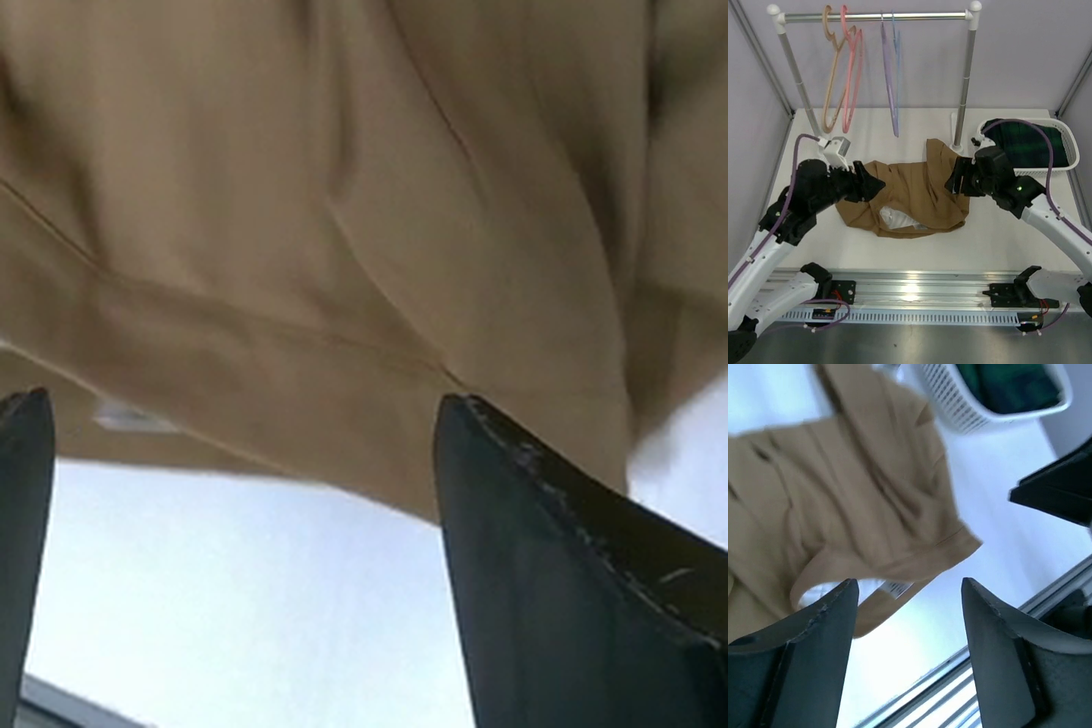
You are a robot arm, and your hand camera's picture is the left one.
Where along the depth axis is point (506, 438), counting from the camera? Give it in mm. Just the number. 121
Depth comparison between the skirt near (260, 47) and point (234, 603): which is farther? point (234, 603)
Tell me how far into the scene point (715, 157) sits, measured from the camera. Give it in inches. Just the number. 11.3
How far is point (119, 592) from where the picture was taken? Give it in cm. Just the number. 39.4
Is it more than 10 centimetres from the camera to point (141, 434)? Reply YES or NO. YES.
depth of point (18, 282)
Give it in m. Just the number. 0.316
